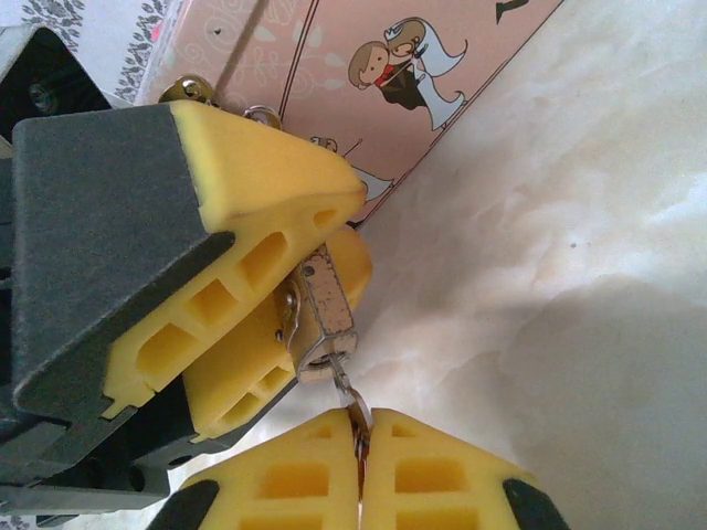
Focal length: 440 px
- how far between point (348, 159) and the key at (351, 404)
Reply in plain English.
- Roughly 8.3 centimetres.
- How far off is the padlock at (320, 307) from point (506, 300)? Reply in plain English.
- Somewhere around 4.9 centimetres.
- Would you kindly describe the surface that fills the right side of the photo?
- A pale, marble-patterned surface
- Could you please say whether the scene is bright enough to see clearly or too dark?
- Bright enough to see clearly
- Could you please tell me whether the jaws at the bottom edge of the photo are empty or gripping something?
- Gripping something
